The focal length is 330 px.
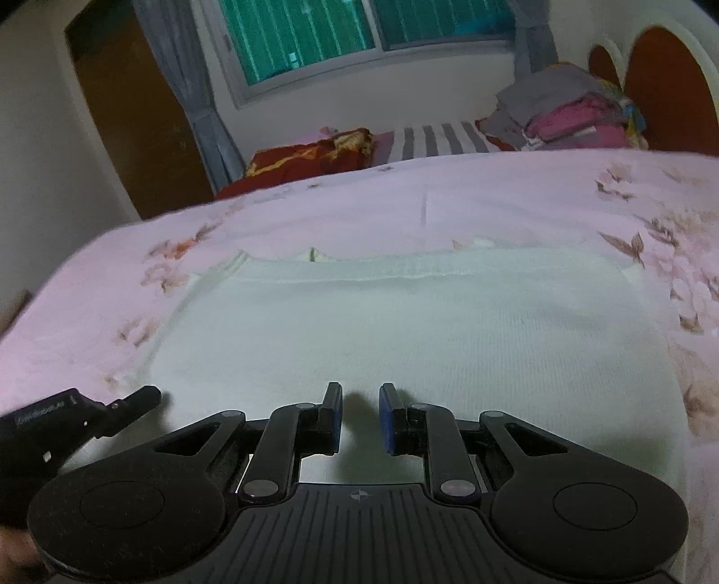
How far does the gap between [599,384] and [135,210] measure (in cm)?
286.3

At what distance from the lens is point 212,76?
1.443 m

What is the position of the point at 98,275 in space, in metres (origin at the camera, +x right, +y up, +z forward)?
(-0.464, 0.066, 0.456)

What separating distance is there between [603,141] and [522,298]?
1.102 m

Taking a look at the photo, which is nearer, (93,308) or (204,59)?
(93,308)

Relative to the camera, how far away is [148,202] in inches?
80.33

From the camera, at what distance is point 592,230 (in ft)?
0.793

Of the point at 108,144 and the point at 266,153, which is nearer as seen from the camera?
the point at 266,153

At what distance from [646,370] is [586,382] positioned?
1.75 inches

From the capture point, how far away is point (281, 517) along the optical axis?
0.161ft

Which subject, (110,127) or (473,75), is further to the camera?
(110,127)

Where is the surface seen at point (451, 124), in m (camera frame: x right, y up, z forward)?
(0.463, 0.964, 1.478)

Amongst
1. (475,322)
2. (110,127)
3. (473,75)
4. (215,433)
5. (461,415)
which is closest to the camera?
(215,433)

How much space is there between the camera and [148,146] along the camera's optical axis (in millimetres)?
1730

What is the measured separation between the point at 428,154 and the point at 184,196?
5.491 feet

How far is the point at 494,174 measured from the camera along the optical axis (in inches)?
13.59

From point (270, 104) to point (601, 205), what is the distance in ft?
6.073

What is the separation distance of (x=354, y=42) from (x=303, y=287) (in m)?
1.764

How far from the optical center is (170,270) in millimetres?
370

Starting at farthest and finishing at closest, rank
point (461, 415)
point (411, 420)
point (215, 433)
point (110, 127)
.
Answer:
point (110, 127) → point (461, 415) → point (411, 420) → point (215, 433)

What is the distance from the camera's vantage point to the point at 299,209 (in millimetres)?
389

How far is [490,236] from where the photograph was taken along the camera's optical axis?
10.37 inches

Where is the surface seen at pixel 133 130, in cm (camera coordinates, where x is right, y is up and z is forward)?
(-154.8, 123.6, 163.8)
